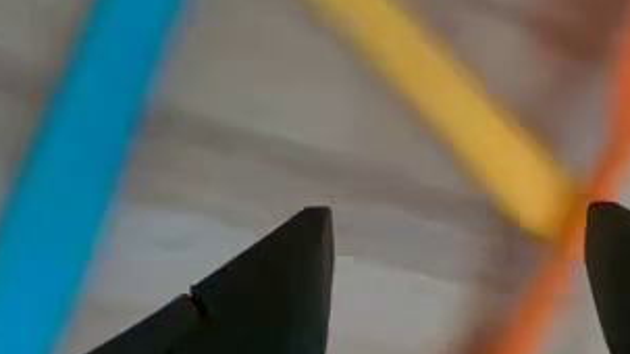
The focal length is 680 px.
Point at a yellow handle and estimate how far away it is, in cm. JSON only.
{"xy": [522, 178], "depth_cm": 17.0}
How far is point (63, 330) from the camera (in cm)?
14.2
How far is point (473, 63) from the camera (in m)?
0.158
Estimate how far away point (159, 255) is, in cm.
14.4
